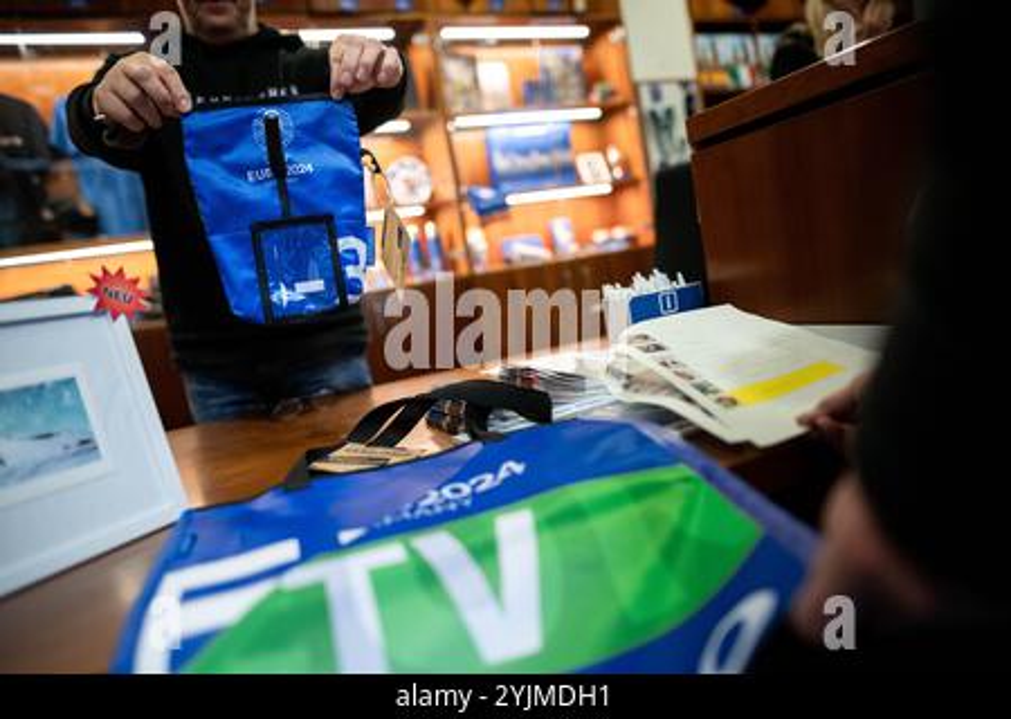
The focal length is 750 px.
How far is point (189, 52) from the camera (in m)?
1.309
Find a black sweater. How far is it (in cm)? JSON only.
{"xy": [180, 207], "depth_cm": 127.9}
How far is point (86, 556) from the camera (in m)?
0.663
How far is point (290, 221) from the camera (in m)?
1.186
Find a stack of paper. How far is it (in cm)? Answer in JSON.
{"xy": [731, 371], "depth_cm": 76.0}
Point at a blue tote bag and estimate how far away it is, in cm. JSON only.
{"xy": [281, 203], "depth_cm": 118.1}
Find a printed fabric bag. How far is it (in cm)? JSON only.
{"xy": [477, 560], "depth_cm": 53.3}
